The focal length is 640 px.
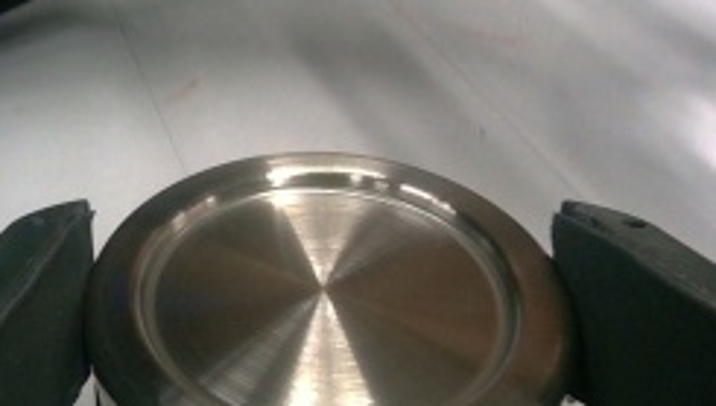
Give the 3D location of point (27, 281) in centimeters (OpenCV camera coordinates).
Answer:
(-3.7, 0.9, 6.7)

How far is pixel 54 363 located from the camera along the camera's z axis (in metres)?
0.074

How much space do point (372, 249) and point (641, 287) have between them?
3.4cm

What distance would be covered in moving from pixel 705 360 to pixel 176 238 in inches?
2.63

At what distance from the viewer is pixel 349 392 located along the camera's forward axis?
75 millimetres

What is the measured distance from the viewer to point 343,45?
0.705 ft

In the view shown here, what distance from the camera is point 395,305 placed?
0.087 meters

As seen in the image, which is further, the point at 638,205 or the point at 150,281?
the point at 638,205

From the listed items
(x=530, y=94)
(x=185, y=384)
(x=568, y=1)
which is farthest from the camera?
(x=568, y=1)

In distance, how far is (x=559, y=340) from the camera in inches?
3.32

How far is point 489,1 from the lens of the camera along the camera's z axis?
0.772 feet

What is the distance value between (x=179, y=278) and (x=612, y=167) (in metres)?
0.137

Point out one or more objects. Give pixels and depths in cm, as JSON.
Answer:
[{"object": "round brushed-steel lid", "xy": [325, 337], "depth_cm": 8.1}]

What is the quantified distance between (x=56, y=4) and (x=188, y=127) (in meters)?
0.088

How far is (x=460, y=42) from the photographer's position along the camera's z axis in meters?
0.218

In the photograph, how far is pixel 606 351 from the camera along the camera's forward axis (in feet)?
0.286

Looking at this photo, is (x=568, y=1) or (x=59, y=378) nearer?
(x=59, y=378)

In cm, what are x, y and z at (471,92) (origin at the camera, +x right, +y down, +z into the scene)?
(3.4, -3.4, 20.2)
